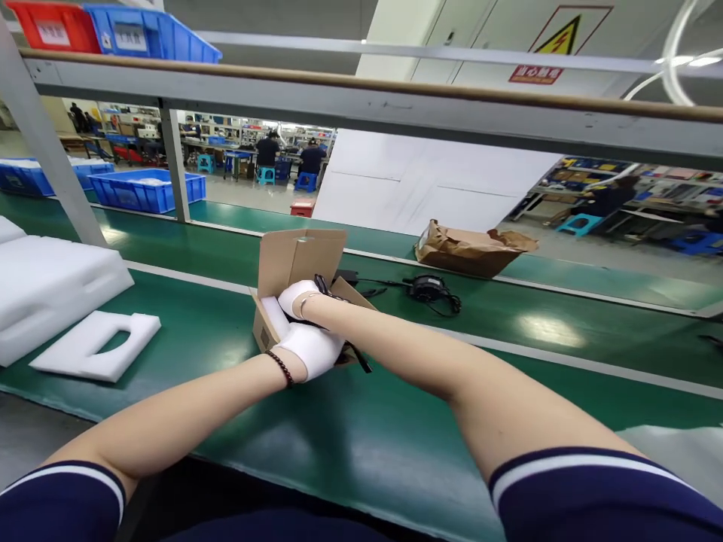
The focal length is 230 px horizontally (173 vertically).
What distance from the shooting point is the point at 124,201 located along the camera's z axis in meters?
0.773

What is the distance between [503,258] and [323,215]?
133.0 cm

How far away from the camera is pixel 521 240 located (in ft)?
3.875

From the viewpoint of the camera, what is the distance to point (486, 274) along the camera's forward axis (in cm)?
111.2

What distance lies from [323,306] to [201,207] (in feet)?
4.586

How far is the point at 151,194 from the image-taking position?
0.773 meters

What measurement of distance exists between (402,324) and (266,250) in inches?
8.99

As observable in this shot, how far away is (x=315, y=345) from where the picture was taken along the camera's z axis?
11.82 inches

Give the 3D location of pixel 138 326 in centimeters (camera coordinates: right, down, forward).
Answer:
(-42.1, 14.8, 34.1)

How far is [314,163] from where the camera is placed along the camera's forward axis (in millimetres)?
4512

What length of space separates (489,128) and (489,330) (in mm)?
634

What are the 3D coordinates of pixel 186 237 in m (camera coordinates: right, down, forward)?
(-0.787, -0.207, 0.885)

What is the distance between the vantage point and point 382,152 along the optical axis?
169.8cm

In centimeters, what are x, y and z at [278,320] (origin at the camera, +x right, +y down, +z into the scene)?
(-13.7, 11.2, 37.7)

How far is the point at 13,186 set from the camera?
0.607 metres

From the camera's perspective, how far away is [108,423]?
163 millimetres
